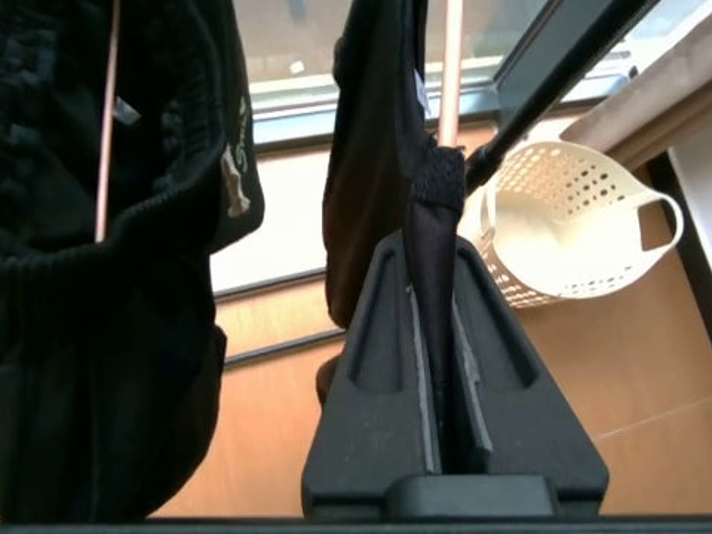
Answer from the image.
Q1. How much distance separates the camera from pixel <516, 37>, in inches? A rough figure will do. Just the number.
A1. 50

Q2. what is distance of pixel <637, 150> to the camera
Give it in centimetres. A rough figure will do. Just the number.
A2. 123

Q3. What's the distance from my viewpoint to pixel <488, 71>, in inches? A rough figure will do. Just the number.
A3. 55

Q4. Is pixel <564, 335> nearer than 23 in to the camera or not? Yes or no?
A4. no

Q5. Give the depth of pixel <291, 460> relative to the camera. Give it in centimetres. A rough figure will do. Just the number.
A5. 115

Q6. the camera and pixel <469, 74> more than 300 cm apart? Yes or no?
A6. no

